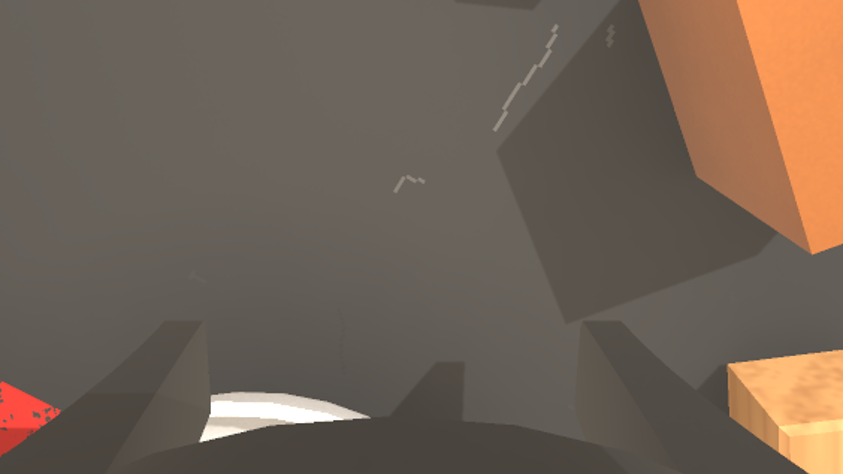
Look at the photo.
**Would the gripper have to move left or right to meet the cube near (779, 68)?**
right

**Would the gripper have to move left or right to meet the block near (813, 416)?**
right

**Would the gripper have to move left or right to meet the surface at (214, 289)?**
left

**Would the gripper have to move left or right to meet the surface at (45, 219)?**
left

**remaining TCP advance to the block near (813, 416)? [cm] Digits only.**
1.2

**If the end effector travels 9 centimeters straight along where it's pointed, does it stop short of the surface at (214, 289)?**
no

